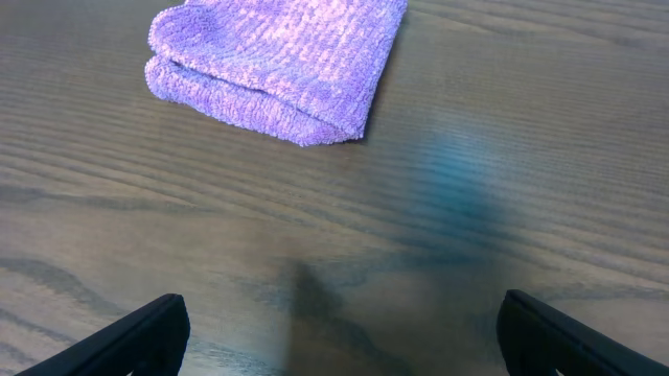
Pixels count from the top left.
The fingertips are 7.9 centimeters off the table.
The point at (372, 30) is 2.8 centimeters above the table.
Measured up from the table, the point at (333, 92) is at 2.7 centimeters.
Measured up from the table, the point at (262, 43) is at 2.2 centimeters.
